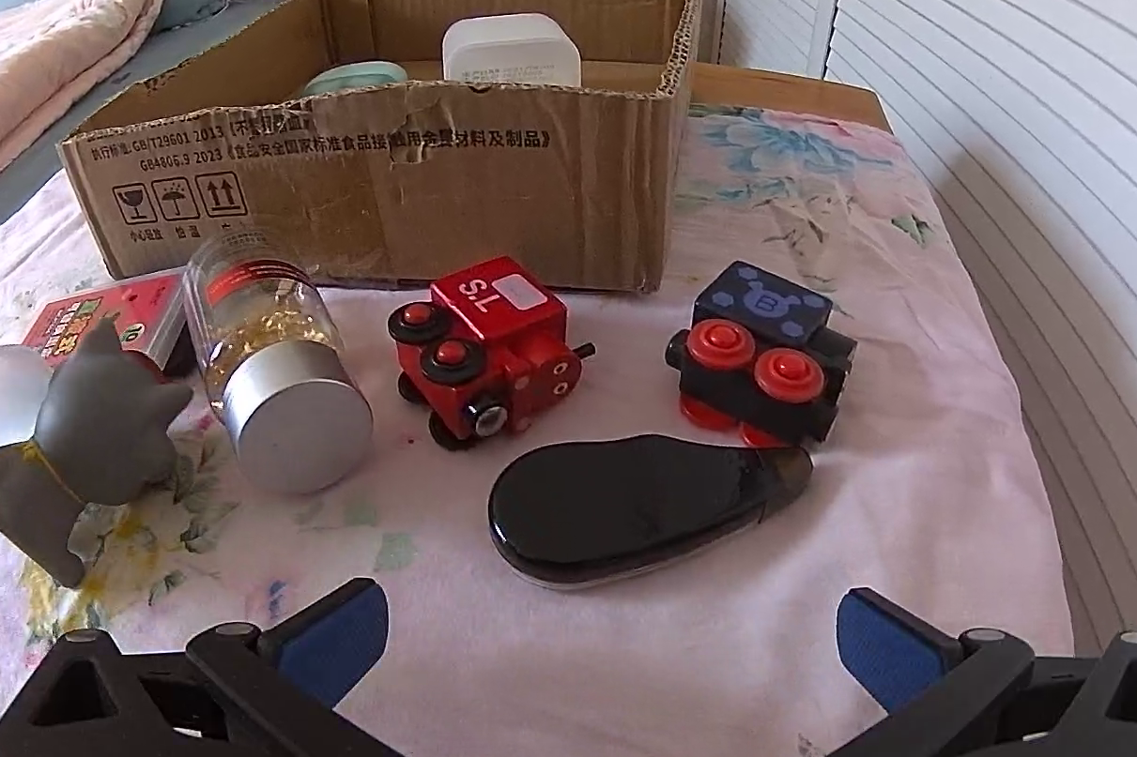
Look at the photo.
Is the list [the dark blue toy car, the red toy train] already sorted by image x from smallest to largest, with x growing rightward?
no

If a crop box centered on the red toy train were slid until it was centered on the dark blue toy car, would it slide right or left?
right

